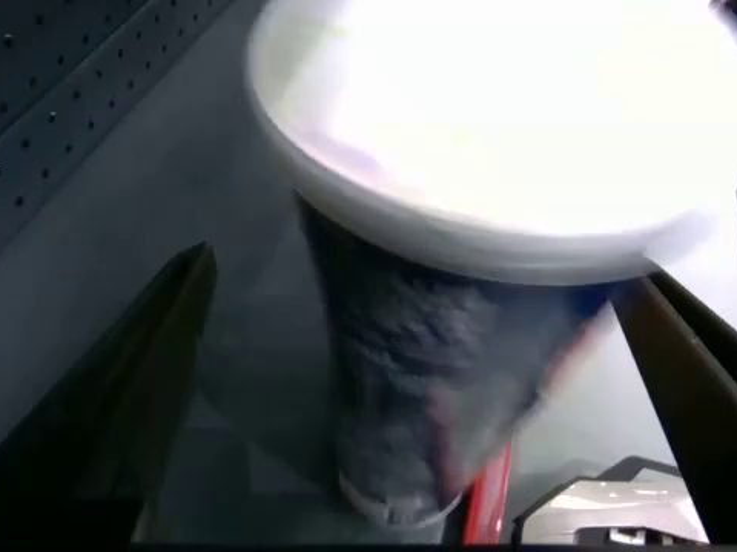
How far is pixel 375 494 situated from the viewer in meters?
0.183

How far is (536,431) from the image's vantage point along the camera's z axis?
45.61 inches

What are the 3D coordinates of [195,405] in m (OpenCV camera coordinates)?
(-0.085, 0.064, 0.249)

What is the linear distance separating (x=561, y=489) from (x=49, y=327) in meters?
0.904

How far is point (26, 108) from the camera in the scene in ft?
0.997

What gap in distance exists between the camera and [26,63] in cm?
29.8

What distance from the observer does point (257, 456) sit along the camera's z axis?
0.769ft

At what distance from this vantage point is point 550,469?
3.669 feet

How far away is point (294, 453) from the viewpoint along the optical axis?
235 millimetres

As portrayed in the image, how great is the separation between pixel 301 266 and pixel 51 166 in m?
0.180

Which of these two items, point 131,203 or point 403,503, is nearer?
point 403,503

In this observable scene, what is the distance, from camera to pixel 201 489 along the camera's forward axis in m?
0.225

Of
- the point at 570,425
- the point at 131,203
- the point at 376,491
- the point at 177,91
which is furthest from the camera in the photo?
the point at 570,425

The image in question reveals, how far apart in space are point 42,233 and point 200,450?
17.9 centimetres

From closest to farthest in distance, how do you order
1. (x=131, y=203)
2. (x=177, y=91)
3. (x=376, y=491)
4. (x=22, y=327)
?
(x=376, y=491) → (x=22, y=327) → (x=131, y=203) → (x=177, y=91)

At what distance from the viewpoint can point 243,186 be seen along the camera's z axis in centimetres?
33.6

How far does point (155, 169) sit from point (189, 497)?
22.1 centimetres

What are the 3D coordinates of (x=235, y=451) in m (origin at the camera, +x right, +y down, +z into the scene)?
(-0.062, 0.083, 0.236)

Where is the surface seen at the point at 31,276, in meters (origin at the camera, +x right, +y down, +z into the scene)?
(-0.194, 0.001, 0.293)

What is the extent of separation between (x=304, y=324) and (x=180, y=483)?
97 mm

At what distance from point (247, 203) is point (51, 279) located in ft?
0.398

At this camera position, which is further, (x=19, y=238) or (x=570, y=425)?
(x=570, y=425)

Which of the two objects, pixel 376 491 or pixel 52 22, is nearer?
pixel 376 491
